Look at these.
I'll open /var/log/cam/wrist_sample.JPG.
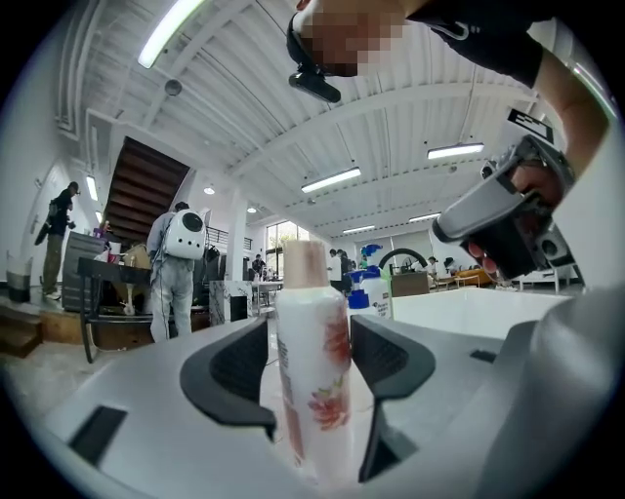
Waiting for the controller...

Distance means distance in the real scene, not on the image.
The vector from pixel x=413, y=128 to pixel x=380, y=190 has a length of one hundred eighty-three centimetres.
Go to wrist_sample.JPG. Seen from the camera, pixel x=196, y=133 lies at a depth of one hundred forty-eight centimetres.
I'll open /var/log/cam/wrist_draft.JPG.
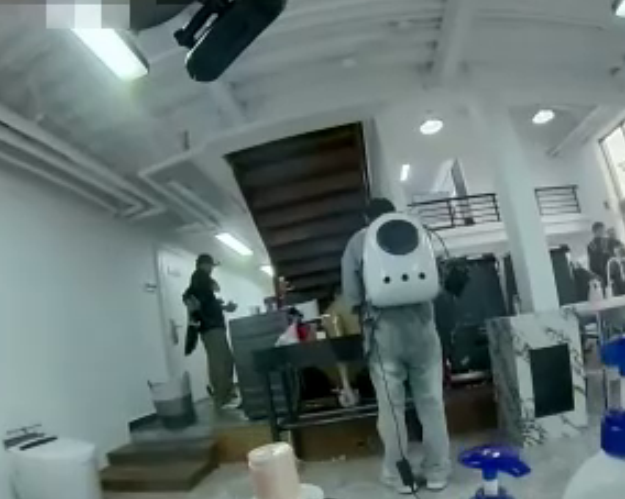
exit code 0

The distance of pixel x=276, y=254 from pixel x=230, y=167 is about one hundred sixteen centimetres.
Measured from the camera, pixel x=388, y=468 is one hundred thirty-nine centimetres away.
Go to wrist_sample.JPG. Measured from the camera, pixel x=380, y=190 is three hundred forty-five centimetres away.
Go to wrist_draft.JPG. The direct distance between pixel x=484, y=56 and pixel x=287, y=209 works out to two hundred twenty-nine centimetres.
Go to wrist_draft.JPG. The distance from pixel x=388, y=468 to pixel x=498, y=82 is two hundred ninety-six centimetres.
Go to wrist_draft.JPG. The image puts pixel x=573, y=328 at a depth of one hundred fifty-eight centimetres.
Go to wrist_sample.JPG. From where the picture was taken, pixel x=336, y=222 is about five hundred eight centimetres away.
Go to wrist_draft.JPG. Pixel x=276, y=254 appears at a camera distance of three hundred eighty-six centimetres.
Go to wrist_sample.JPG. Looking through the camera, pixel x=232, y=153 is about two hundred two centimetres away.
